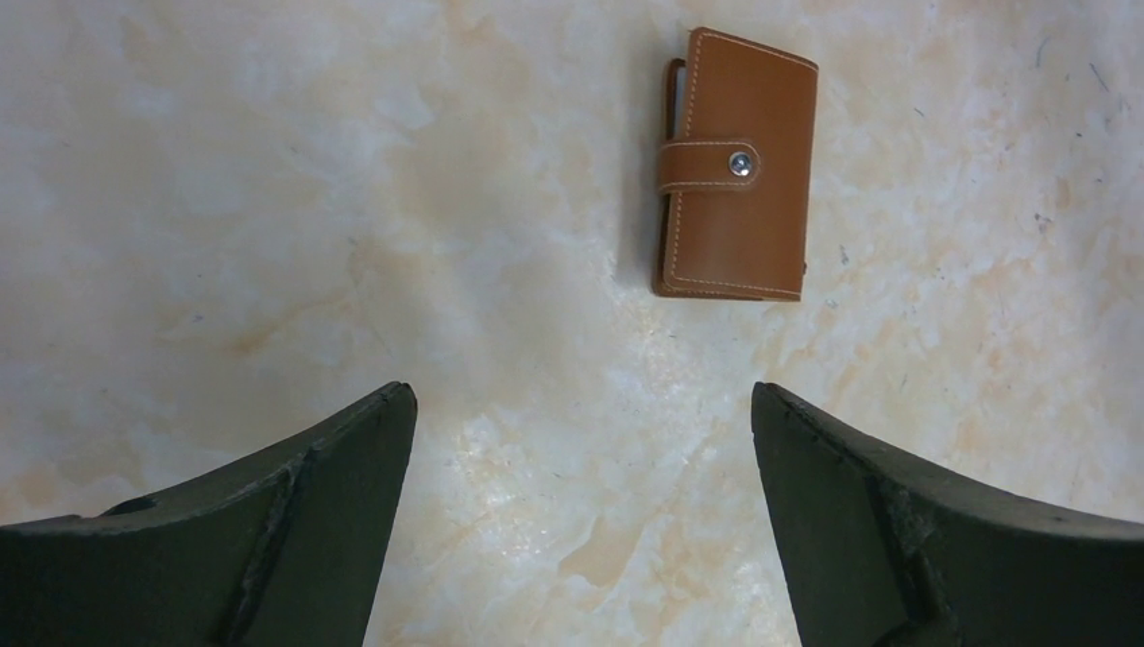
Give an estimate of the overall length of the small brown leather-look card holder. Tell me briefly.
About 10.6 centimeters.
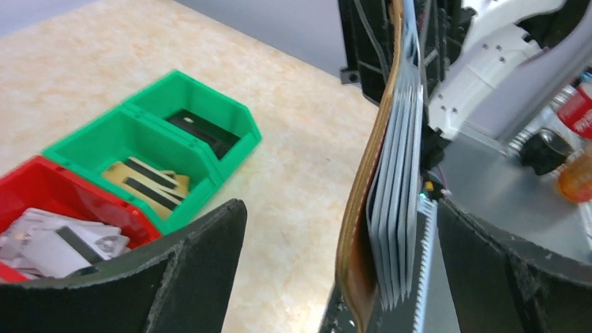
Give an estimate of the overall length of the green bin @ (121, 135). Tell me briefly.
About 18.5 centimeters.
